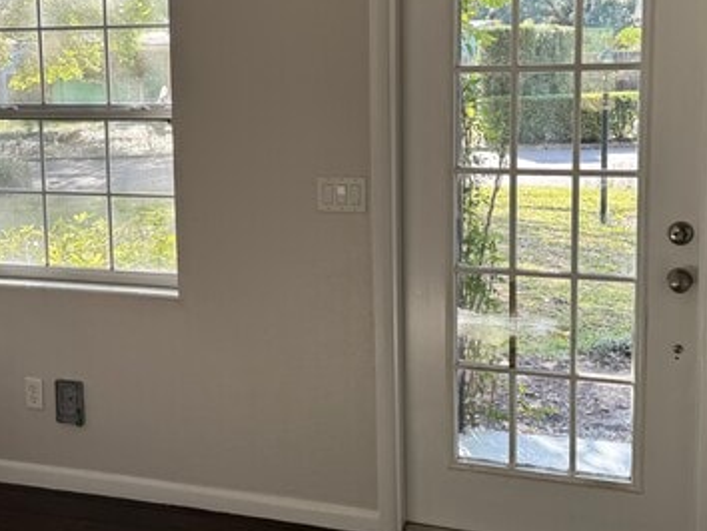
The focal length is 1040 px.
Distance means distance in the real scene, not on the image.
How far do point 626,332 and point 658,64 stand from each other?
0.79m

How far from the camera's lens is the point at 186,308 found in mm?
3514

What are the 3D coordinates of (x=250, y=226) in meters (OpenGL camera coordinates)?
(-0.34, 0.13, -3.40)

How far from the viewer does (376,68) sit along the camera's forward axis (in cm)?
316

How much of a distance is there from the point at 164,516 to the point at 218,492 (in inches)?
7.9

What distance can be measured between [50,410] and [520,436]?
1.65 metres

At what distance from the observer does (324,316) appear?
3.39 metres

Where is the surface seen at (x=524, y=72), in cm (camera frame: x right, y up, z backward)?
(50, 57, -310)

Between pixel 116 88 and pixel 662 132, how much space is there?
5.83ft

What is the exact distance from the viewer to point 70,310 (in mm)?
3625

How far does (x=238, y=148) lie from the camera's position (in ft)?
11.0

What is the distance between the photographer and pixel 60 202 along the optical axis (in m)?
3.67

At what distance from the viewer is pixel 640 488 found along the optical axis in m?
3.27

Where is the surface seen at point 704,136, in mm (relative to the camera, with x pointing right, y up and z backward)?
(970, 365, -3010)

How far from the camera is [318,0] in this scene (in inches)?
125

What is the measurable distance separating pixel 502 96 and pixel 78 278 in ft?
5.36

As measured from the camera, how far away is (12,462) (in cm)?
379

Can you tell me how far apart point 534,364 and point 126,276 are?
1.42 m
